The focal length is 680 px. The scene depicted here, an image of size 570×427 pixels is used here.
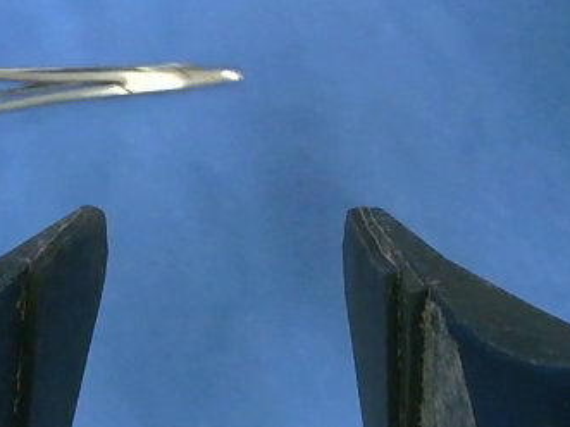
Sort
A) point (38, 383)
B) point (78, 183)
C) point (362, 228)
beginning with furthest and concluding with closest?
point (78, 183), point (362, 228), point (38, 383)

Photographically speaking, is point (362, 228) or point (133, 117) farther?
point (133, 117)

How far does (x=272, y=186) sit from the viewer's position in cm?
24.9

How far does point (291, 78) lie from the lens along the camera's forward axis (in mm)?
246

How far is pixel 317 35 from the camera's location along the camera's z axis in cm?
24.4

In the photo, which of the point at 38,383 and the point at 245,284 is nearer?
the point at 38,383

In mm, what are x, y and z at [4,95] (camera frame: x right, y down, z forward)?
(-110, -46, 259)

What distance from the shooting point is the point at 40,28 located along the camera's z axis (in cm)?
25.6

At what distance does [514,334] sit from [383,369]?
36 mm

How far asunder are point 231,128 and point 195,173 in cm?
2.1

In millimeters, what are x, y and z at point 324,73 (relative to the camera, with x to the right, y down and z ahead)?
(14, -51, 245)

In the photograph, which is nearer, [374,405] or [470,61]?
[374,405]

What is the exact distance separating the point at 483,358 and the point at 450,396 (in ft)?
0.036

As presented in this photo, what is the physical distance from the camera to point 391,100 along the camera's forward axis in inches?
9.54

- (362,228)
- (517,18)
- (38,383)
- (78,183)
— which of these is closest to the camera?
(38,383)

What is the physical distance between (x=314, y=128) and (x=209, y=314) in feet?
0.258

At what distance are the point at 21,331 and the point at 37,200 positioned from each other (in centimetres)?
17.6

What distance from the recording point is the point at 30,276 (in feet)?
0.328

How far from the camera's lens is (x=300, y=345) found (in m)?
0.251

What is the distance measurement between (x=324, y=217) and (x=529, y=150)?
7.5 centimetres

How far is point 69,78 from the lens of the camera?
0.254m

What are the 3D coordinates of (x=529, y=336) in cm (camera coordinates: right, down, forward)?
(2.7, 1.3, 7.7)

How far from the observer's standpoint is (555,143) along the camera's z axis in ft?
0.779
